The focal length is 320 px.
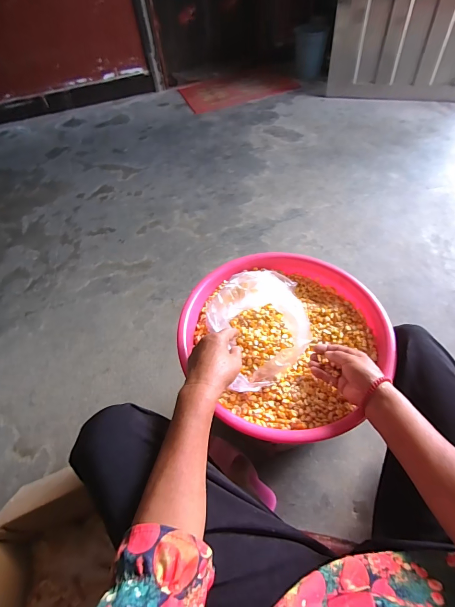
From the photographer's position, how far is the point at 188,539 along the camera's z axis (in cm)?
29.2

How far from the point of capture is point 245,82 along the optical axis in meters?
2.258

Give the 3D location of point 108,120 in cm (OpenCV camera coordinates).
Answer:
(-75.9, -116.6, 202.9)

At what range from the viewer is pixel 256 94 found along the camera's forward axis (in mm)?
2054

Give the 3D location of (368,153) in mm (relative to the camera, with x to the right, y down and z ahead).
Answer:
(706, -749, 1597)

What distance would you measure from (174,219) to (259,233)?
1.239ft

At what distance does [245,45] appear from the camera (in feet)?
7.167

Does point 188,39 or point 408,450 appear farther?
point 188,39

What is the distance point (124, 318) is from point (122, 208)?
0.616 metres

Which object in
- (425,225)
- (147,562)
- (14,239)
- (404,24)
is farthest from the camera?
(404,24)

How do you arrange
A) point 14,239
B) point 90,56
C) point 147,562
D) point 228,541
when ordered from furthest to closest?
1. point 90,56
2. point 14,239
3. point 228,541
4. point 147,562

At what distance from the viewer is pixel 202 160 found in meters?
1.658

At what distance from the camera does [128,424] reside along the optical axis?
1.252 feet

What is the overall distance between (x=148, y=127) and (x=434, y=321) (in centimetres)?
179.5

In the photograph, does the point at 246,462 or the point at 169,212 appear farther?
the point at 169,212

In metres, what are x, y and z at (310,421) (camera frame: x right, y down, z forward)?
(0.124, 0.176, 0.475)

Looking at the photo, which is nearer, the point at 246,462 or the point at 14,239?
the point at 246,462

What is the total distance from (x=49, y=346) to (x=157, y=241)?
559mm

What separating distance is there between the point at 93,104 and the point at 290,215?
5.729 feet

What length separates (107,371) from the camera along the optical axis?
966 millimetres

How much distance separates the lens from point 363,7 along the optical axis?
1598mm

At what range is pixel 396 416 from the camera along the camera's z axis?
38.6cm

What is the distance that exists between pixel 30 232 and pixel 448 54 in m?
2.248
